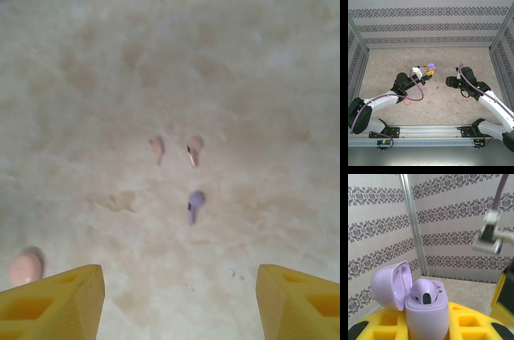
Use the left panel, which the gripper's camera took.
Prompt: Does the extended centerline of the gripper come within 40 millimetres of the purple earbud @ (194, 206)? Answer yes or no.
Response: No

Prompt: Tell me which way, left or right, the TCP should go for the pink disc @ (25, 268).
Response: Left

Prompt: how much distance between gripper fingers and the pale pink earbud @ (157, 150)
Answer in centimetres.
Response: 25.6 centimetres

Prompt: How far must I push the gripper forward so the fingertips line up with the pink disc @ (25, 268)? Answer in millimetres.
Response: 202 millimetres

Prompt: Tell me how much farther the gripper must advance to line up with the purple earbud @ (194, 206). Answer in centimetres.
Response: 18.7 centimetres

